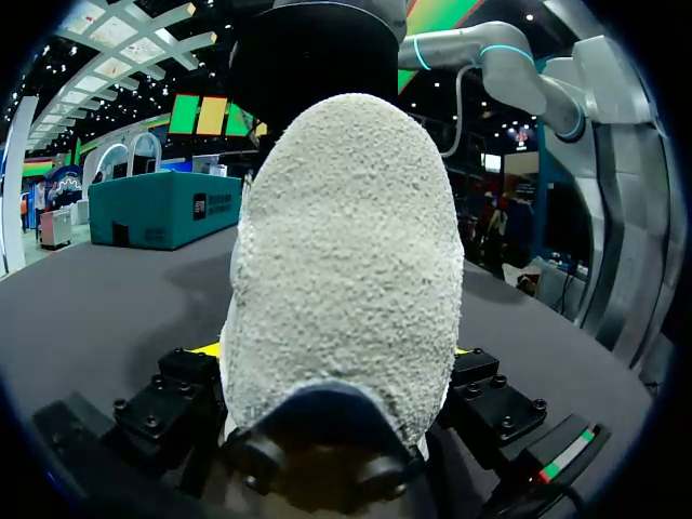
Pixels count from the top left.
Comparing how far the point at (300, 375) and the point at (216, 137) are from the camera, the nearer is the point at (300, 375).
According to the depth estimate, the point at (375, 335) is 2.0 inches from the camera.
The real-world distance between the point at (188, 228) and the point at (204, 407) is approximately 16.4 inches.
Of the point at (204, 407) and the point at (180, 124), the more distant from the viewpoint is the point at (180, 124).
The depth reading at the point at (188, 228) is 14.9 inches.
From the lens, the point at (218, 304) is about 7.7 inches away.
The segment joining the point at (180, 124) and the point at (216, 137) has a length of 45.8 inches.
